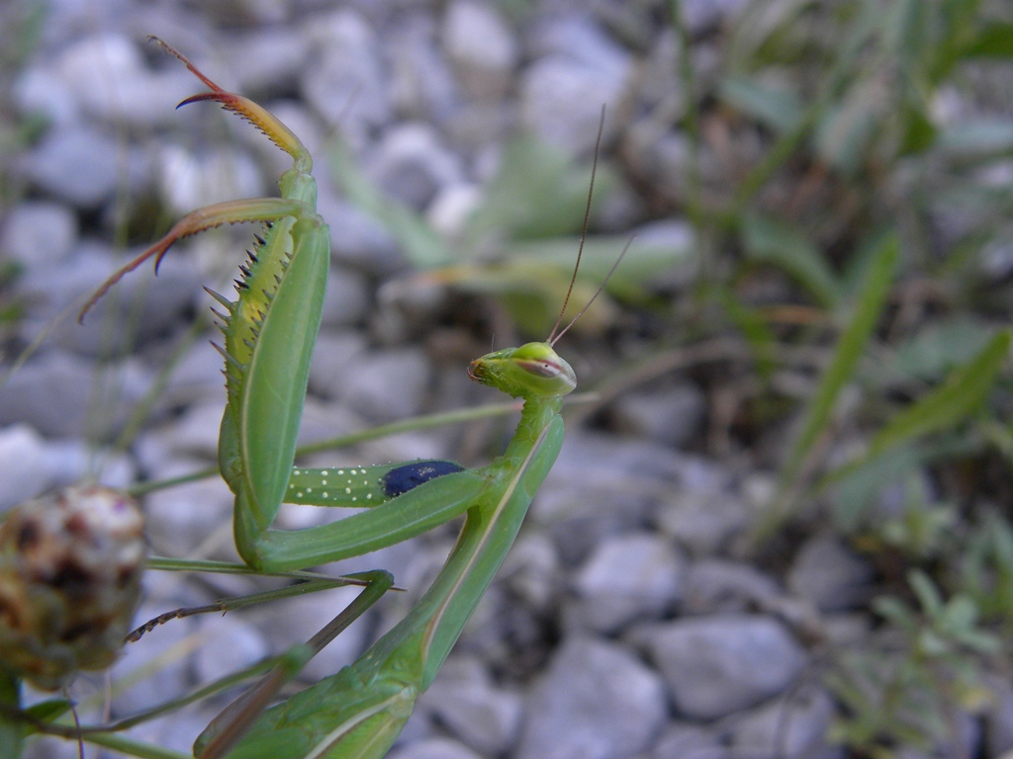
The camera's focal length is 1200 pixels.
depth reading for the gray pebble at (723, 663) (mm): 209
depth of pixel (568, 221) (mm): 282
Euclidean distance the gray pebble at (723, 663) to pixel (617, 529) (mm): 44
